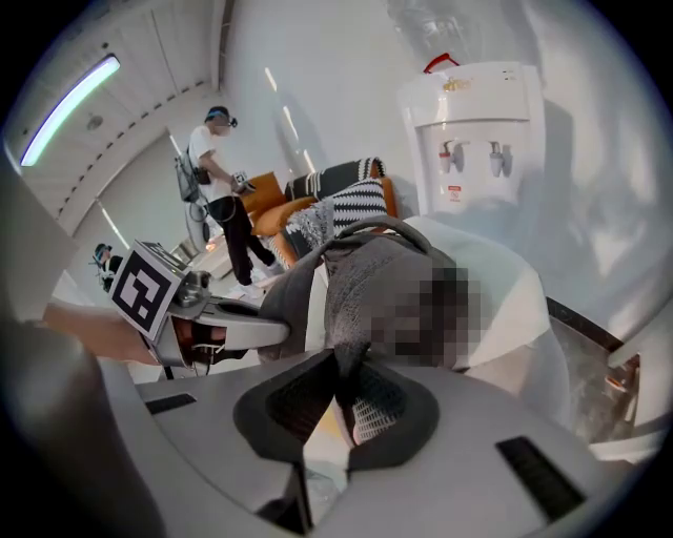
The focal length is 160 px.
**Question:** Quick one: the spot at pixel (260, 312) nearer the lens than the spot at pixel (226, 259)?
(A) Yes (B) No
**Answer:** A

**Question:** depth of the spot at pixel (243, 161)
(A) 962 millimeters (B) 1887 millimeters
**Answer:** B

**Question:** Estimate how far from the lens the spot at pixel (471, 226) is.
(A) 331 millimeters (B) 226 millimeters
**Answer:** A

